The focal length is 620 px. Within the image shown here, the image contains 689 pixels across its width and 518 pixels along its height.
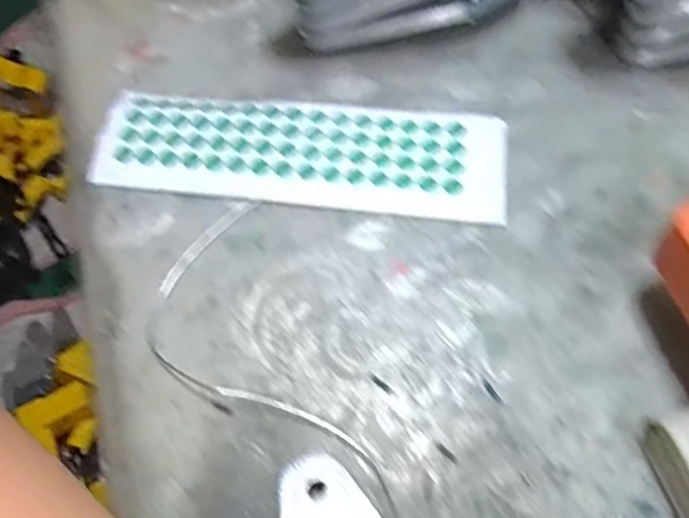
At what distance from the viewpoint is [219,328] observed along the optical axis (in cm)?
29.9

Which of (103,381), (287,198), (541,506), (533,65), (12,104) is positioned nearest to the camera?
(541,506)

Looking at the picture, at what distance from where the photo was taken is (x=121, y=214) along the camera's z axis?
0.334 meters

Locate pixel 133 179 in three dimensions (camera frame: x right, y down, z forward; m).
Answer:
(-0.117, -0.044, 0.341)

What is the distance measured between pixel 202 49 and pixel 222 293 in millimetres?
176

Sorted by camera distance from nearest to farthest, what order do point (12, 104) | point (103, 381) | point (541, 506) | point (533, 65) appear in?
point (541, 506) → point (103, 381) → point (533, 65) → point (12, 104)

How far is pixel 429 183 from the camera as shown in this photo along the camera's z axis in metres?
0.336

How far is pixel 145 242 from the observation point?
0.324 m

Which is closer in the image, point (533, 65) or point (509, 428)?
point (509, 428)

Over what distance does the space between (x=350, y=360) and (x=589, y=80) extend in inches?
8.80

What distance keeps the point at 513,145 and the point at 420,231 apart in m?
0.077

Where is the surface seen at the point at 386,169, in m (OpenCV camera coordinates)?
(0.023, -0.048, 0.341)

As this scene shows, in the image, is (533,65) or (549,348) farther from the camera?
(533,65)

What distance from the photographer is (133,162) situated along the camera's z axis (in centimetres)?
34.5

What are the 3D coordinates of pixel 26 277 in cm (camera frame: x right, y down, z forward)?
(-62.2, 3.6, 119.8)

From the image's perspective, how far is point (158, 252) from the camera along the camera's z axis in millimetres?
319

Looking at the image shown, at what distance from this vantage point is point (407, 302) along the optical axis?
0.997 feet

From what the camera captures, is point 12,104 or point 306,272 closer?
point 306,272

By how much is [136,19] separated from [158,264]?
0.612ft

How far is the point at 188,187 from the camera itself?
13.34 inches

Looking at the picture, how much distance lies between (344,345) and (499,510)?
9.6cm

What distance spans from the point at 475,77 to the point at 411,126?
0.055 metres

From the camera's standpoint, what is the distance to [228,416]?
28.0cm
